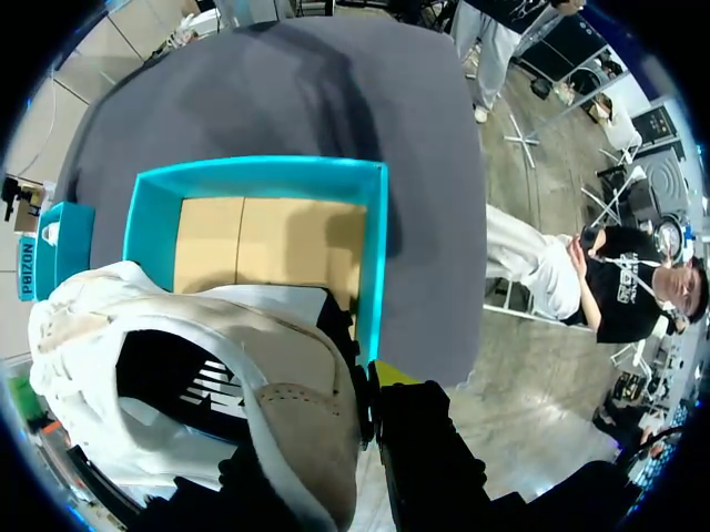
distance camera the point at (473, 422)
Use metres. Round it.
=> The point at (473, 422) sits about 1.23 m away.
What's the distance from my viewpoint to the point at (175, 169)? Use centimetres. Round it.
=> I'd estimate 23 cm.
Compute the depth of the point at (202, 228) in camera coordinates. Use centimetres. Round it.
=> It's roughly 36 cm from the lens.
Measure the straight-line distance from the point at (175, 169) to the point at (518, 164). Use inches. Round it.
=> It comes to 73 in.
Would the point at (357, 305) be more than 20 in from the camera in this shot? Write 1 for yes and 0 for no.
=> 0
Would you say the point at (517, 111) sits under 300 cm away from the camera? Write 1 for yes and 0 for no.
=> 1
